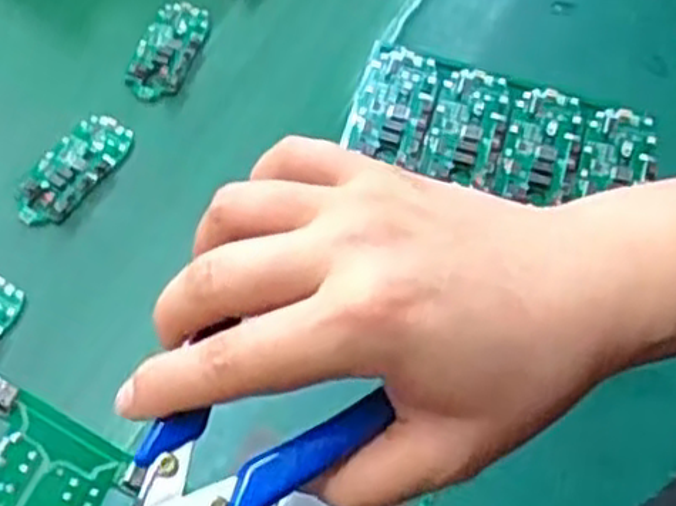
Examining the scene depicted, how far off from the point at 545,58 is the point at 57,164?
39.9 centimetres

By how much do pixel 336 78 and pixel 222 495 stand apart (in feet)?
1.787

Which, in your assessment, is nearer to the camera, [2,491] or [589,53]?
[2,491]

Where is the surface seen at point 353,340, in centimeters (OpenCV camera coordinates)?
(0.4, 2.2, 23.5)

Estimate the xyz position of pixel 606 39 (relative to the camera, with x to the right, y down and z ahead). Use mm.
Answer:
(222, -177, 754)

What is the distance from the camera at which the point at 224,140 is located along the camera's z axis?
72.4 cm

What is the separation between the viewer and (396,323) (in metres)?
0.235

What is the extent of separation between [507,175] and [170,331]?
0.353m

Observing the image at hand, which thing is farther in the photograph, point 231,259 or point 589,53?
point 589,53

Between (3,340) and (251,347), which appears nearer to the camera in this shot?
(251,347)

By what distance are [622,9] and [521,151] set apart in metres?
0.261

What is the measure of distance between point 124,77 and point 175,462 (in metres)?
0.491

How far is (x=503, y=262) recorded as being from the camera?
0.827 feet

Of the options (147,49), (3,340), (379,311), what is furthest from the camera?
(147,49)

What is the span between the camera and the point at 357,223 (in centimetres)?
25.2

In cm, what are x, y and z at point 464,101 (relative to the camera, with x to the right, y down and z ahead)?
(8.2, -9.9, 59.6)

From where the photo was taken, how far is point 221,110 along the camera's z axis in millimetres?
720

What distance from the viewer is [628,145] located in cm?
58.9

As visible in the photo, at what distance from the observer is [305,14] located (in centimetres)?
76.6

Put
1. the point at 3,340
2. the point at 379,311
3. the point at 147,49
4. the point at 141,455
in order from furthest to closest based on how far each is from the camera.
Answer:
the point at 147,49 → the point at 3,340 → the point at 141,455 → the point at 379,311

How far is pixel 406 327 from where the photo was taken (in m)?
0.236

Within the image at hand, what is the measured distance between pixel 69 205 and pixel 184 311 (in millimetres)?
406

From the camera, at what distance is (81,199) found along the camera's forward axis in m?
0.637
